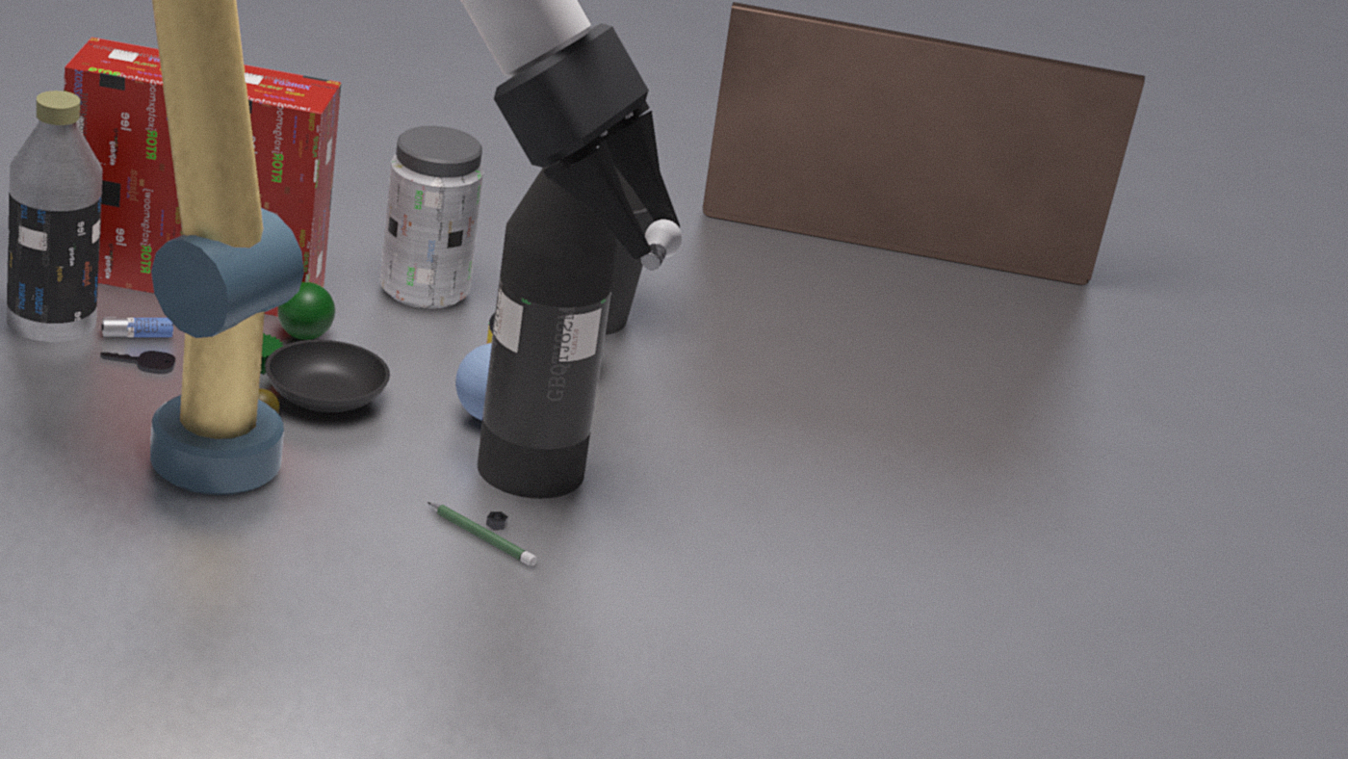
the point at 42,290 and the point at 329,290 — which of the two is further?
the point at 329,290

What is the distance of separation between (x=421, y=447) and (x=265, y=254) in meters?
0.212

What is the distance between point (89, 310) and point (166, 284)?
0.753ft

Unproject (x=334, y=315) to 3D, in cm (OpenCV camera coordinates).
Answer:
(-25.2, -4.8, 199.1)

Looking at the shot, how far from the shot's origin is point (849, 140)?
2.205 metres

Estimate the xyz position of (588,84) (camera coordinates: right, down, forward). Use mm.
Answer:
(-48, -166, 1510)

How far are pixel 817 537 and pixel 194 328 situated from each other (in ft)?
1.476

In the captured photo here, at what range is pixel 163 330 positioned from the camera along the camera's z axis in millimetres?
1962

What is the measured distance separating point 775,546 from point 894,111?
19.31 inches

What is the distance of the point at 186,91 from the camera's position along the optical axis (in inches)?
66.47

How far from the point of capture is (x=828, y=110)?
2.189m

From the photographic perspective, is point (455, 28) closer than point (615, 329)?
No

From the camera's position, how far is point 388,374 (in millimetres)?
1925

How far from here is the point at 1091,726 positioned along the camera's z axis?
1701 millimetres

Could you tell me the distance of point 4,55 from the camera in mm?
2370

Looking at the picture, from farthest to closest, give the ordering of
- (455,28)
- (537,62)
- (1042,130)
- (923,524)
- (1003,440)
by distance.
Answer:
(455,28) → (1042,130) → (1003,440) → (923,524) → (537,62)

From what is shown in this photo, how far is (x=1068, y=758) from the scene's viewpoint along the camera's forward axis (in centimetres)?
166.7

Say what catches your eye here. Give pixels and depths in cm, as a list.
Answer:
- battery (137,327): 195.6 cm
- bottle (54,226): 189.7 cm
